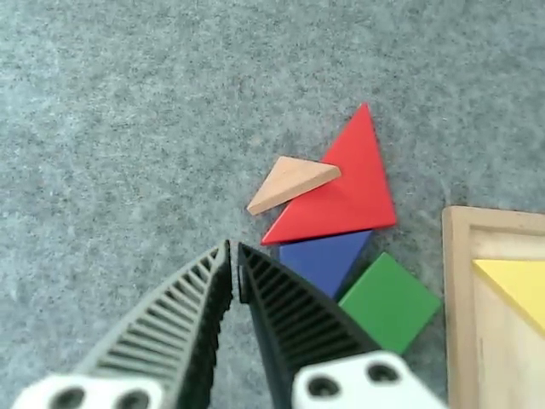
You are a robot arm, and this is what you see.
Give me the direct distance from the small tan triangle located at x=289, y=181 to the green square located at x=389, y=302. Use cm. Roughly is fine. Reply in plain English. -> The small tan triangle located at x=289, y=181 and the green square located at x=389, y=302 sit about 7cm from each other.
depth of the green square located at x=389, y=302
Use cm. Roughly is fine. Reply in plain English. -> The green square located at x=389, y=302 is at a depth of 17cm.
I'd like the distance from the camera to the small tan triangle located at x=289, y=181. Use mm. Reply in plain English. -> The distance between the lens and the small tan triangle located at x=289, y=181 is 182mm.
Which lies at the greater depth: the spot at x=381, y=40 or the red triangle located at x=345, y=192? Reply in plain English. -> Given the spot at x=381, y=40 and the red triangle located at x=345, y=192, the farther one from the lens is the spot at x=381, y=40.
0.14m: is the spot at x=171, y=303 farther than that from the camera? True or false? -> False
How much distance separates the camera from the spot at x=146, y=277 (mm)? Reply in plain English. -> The spot at x=146, y=277 appears at a camera distance of 182mm.
